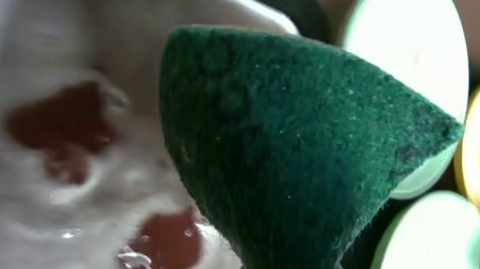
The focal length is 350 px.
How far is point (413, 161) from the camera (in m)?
0.07
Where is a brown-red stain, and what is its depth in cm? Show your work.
Location: (60, 125)
Opposite edges: (48, 98), (83, 181)
Size in the image = √((83 − 48)² + (181 − 98)²) = 90 px
Real size ≈ 4.6 cm
Depth = focal length × real size / size in the image = 350 × 4.6 / 90 = 17.9 cm
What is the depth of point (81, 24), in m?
0.19
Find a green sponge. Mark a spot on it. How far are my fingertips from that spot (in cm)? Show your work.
Where the fingertips would meet: pixel (287, 264), depth ≈ 9.5 cm
Green sponge: pixel (299, 131), depth ≈ 6.9 cm
Ahead = object depth − fingertip depth = 6.9 − 9.5 = -2.6 cm
Right of the fingertips ≈ 0.3 cm
Down from the fingertips ≈ -3.6 cm
Distance = √(ahead² + right² + down²) = √((-2.6)² + 0.3² + (-3.6)²) = 4.5 cm
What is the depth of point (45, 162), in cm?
16.9
